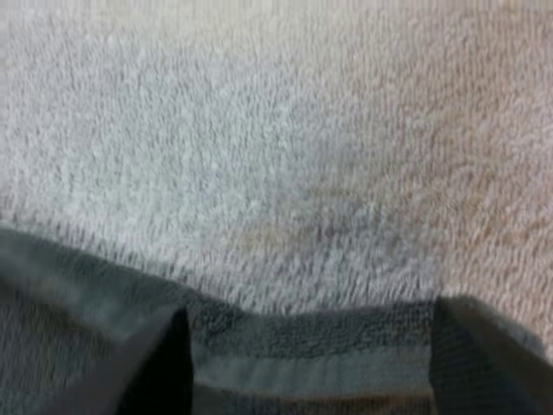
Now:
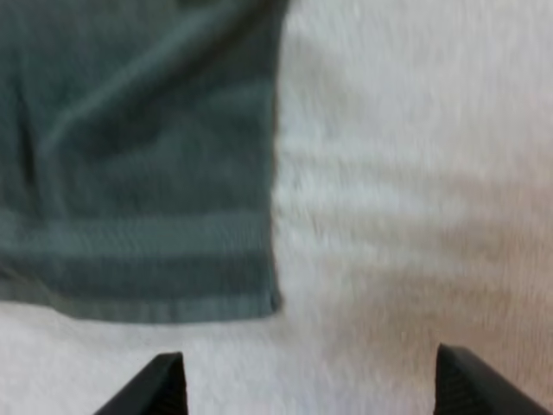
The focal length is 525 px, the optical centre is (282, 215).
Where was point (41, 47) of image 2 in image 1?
out of view
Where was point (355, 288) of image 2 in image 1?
out of view
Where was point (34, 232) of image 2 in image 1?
out of view
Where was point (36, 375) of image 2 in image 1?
out of view
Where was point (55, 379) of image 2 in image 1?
out of view
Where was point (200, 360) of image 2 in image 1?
out of view
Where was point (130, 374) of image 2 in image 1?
out of view
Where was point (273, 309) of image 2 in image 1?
out of view
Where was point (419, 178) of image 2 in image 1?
out of view
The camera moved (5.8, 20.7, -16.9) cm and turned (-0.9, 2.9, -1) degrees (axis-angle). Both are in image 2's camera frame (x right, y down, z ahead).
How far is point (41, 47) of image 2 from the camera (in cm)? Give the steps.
Same point in image 1: out of view, so can't triangulate
Estimated depth ≈ 38.9 cm
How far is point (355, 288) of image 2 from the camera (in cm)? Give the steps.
Same point in image 1: out of view, so can't triangulate
Estimated depth ≈ 33.6 cm
